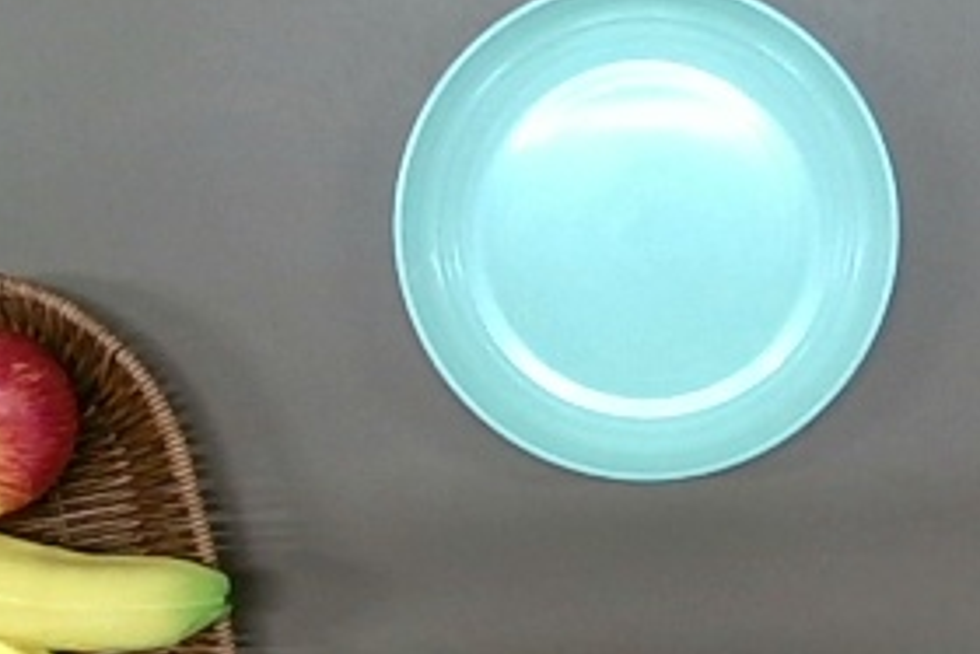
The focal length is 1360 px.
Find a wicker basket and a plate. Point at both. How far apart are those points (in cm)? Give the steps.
Wicker basket: at (131, 498), depth ≈ 55.8 cm
Plate: at (642, 229), depth ≈ 54.5 cm
Offset in the image plane ≈ 23.7 cm
Depth offset = 55.8 - 54.5 = 1.3 cm
Straight-line distance = √(offset in the image plane² + depth offset²) = √(23.7² + 1.3²) = 23.7 cm
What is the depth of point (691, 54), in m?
0.54
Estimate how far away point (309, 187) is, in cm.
55.3
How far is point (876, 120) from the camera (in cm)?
54.4
